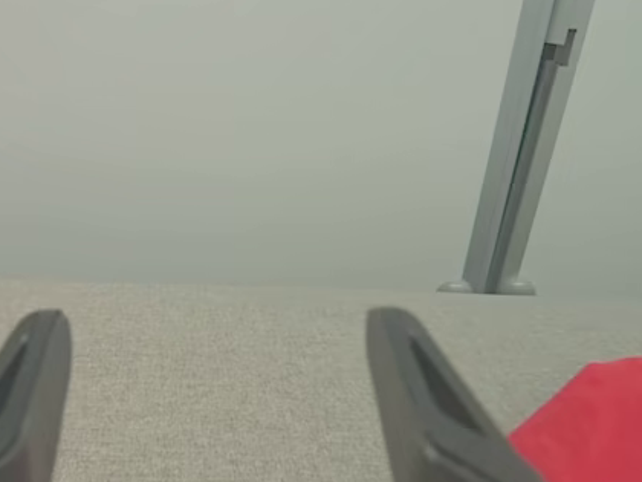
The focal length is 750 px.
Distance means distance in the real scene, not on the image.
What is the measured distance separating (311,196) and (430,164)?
121 millimetres

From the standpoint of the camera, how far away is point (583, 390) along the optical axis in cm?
31.2

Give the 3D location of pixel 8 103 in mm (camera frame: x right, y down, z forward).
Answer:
(-282, -124, 657)

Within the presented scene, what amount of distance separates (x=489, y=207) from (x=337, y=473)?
53.0cm

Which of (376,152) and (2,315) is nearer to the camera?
(2,315)

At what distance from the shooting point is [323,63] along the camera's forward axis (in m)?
0.698

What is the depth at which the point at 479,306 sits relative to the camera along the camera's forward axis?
48.4 centimetres

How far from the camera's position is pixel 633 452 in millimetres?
298

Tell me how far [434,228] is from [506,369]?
394 mm

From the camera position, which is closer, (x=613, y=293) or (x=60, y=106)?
(x=60, y=106)

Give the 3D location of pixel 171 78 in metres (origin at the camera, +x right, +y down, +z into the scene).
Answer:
(-0.135, -0.147, 0.677)

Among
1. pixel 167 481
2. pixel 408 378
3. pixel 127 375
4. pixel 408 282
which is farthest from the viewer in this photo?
pixel 408 282

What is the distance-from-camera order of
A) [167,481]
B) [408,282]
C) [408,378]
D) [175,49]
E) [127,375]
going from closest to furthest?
[408,378], [167,481], [127,375], [175,49], [408,282]

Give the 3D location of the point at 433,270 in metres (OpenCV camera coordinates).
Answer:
(0.115, 0.031, 0.812)

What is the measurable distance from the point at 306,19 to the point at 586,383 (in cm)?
45.9

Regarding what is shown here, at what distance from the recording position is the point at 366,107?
72.4 centimetres

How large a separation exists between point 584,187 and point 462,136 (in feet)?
0.497

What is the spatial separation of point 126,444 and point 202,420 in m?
0.037

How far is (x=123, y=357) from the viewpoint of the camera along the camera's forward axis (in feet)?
1.222

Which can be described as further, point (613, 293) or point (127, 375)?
point (613, 293)

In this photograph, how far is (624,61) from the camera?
0.760m

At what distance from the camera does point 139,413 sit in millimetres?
332

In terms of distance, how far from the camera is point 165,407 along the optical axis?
13.33 inches
